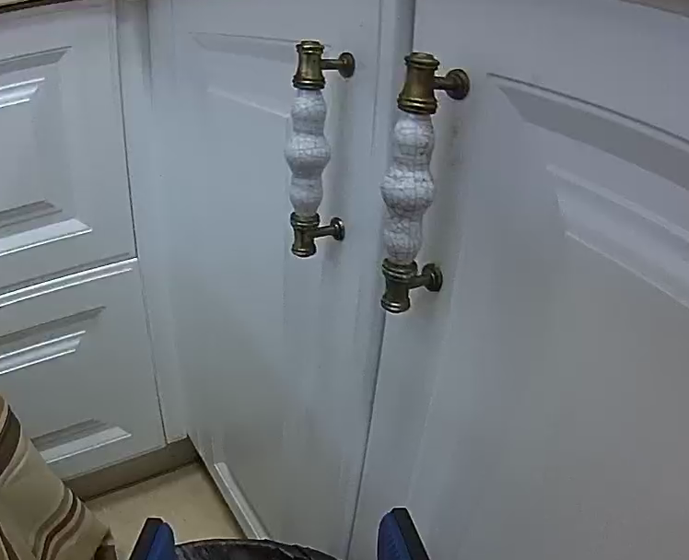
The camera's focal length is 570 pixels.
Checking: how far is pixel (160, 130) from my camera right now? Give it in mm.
approx. 567 millimeters

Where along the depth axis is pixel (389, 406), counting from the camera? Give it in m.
approx. 0.326 meters

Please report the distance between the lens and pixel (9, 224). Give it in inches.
approx. 21.0 inches

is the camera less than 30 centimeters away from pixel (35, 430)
no

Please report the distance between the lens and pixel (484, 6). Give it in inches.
approx. 8.0 inches

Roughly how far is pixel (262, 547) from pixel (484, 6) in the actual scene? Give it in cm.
approx. 36.7 centimeters

